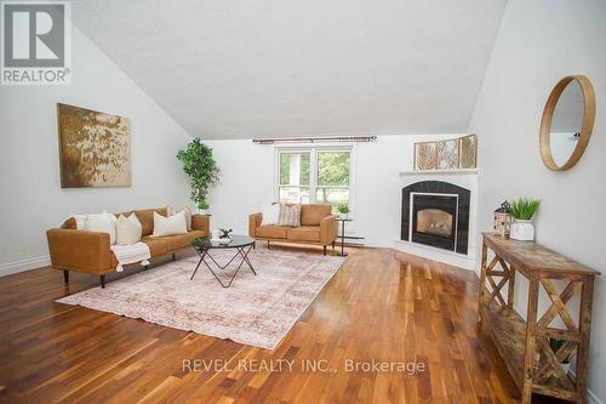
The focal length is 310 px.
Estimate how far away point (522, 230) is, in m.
2.439
